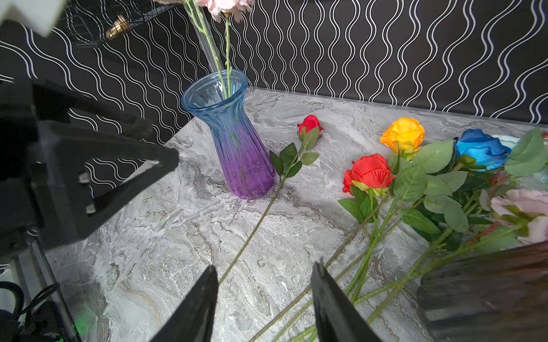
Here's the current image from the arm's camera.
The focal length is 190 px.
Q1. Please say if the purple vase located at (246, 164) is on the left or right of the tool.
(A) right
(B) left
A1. (B)

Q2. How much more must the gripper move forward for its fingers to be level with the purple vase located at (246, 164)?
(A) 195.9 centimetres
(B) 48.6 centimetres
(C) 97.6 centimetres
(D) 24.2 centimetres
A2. (D)

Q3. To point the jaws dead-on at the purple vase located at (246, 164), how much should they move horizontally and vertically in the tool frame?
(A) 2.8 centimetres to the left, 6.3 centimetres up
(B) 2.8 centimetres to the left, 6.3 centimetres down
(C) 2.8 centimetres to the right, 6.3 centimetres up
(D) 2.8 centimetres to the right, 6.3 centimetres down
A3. (B)

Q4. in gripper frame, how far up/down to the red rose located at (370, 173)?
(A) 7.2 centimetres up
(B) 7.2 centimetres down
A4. (B)

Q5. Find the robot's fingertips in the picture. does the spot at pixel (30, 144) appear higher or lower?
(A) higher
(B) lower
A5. (A)

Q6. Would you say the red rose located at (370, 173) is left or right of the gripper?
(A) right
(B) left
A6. (A)

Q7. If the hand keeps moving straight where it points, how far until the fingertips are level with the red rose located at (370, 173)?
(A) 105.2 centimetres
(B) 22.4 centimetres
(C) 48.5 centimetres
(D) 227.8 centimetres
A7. (B)

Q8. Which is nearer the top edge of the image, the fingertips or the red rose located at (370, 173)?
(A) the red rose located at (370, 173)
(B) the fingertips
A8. (A)

